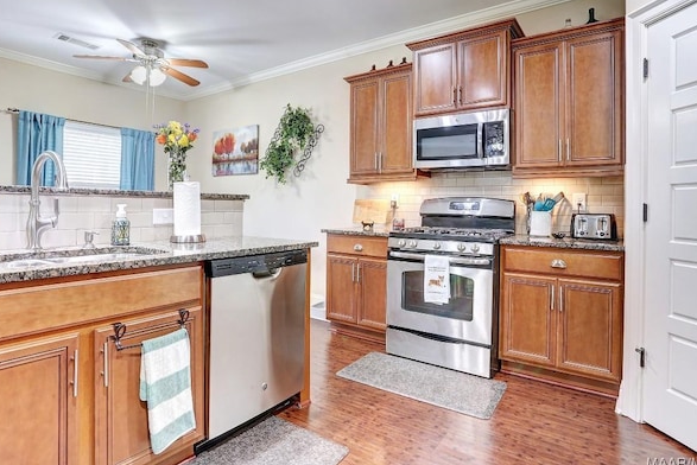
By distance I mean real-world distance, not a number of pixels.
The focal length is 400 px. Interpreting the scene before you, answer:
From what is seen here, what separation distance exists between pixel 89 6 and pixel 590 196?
4336 millimetres

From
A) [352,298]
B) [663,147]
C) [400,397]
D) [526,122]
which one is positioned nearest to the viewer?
[663,147]

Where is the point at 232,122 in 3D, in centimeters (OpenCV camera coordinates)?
(-159, -150, 537)

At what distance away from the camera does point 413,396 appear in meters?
2.49

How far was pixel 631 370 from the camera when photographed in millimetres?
2270

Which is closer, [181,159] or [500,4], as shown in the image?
[181,159]

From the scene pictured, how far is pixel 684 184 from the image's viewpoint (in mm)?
1988

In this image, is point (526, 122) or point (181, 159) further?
point (526, 122)

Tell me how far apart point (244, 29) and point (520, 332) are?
141 inches

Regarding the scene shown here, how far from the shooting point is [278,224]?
4879 millimetres

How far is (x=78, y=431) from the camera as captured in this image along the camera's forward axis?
1.39 meters

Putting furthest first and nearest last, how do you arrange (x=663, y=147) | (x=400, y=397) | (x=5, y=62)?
(x=5, y=62)
(x=400, y=397)
(x=663, y=147)

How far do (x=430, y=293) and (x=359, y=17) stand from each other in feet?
8.14

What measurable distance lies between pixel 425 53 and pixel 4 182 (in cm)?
465

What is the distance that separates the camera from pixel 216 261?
70.2 inches

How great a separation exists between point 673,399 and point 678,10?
196 centimetres

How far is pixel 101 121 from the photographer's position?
5075 mm

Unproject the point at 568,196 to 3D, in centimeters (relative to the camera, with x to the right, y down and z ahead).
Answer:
(167, -28, 303)

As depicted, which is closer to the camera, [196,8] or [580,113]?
[580,113]

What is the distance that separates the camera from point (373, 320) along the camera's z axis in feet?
11.2

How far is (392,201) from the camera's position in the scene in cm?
388

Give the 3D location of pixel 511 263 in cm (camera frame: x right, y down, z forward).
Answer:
(113, 22, 277)

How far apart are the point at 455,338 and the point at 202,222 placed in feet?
6.33
